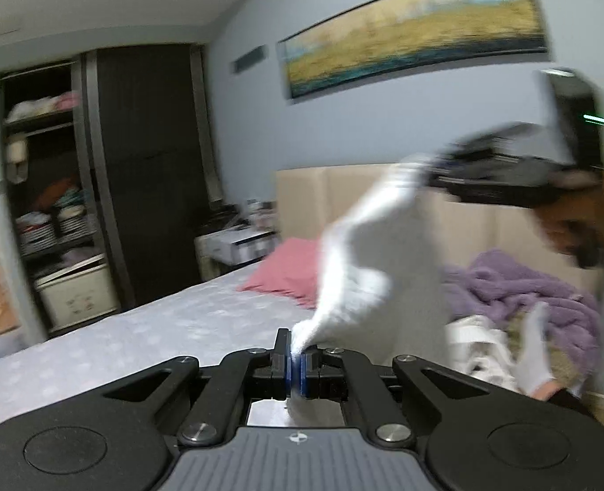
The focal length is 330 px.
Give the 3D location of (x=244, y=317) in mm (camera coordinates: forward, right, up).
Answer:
(1269, -227, -285)

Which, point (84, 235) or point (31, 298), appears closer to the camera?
point (31, 298)

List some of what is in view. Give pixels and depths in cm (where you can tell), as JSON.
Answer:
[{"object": "white textured cloth", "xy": [367, 245]}, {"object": "purple fleece", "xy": [526, 289], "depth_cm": 85.2}, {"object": "bed", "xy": [154, 329], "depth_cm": 123.1}]

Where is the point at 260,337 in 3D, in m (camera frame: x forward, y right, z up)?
(1.117, -0.146, -0.321)

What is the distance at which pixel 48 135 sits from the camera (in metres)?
1.896

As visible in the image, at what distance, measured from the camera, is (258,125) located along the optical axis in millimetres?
2076

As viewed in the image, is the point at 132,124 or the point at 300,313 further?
the point at 132,124

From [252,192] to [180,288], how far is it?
3.039 ft

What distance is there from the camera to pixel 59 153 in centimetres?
199.9

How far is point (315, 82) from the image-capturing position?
159.6 centimetres

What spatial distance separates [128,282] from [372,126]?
1951 mm

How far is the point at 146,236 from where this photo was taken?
224.8cm

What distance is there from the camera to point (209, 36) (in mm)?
2242

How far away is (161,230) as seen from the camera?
231.5cm

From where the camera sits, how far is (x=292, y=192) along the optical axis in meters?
1.880

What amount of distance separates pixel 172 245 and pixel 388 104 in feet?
5.979

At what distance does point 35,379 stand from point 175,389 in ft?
4.349

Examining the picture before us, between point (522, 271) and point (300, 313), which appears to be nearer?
point (522, 271)
